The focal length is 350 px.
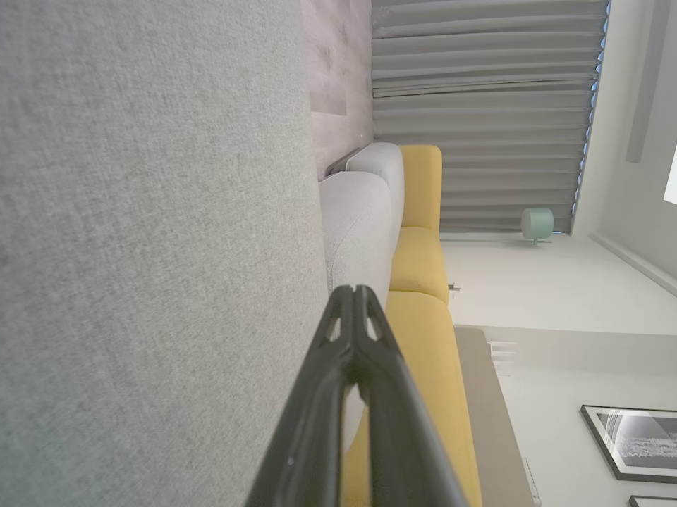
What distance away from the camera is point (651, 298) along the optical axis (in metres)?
2.189

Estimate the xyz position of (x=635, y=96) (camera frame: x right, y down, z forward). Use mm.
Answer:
(2695, -1432, 2985)

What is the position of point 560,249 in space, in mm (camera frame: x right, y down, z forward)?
(2109, -39, 3183)

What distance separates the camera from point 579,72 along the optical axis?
10.094ft

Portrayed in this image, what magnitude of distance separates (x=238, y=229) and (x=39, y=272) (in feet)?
0.348

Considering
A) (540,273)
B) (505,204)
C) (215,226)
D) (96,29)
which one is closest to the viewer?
(96,29)

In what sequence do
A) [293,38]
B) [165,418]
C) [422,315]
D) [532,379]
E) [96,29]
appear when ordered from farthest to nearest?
1. [532,379]
2. [422,315]
3. [293,38]
4. [165,418]
5. [96,29]

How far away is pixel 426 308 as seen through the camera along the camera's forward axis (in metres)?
1.607

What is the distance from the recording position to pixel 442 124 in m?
3.445

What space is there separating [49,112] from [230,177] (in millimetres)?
95

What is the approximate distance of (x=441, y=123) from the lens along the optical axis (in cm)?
344.3

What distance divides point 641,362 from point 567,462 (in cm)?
91.2

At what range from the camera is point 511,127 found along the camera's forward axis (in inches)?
131.40

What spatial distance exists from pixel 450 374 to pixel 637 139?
319.6 cm

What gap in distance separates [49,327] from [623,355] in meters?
2.541

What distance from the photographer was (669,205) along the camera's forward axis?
2.515m

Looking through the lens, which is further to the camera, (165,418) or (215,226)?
(215,226)

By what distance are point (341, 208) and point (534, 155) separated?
326.8 centimetres

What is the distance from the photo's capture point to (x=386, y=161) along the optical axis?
1.858 m

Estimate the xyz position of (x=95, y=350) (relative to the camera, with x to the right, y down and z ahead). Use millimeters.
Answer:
(-84, 33, 118)

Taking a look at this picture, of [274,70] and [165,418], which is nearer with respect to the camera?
[165,418]

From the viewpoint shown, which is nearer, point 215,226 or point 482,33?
point 215,226

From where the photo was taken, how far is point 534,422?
5.378 feet
